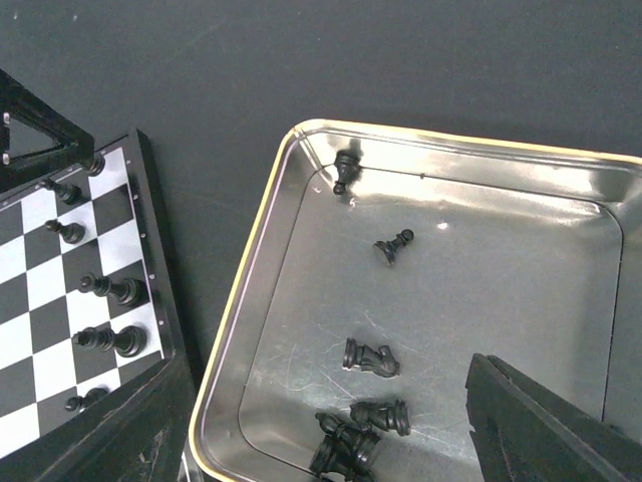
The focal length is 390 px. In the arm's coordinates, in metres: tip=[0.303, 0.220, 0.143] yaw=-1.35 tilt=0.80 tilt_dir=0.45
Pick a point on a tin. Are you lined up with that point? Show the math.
Tin: pixel (502, 281)
Spot straight below the gripper: (380, 375)
Error right in the picture ≈ 0.069 m
Error up in the picture ≈ 0.049 m
Picture right, in the arm's axes = (cos(yaw), sin(yaw)) = (cos(-1.35), sin(-1.35)) = (0.219, -0.976)
Picture up, in the arm's axes = (-sin(yaw), cos(yaw)) = (0.976, 0.219)
Move = error right × picture right + error up × picture up = 0.069 × (0.219, -0.976) + 0.049 × (0.976, 0.219) = (0.063, -0.057) m
Goal = tip + move = (0.303, 0.220) + (0.063, -0.057) = (0.366, 0.163) m
Distance to move = √(0.063² + (-0.057)²) = 0.085 m
Lined up (within 0.02 m)? 0.085 ≥ 0.02, so no
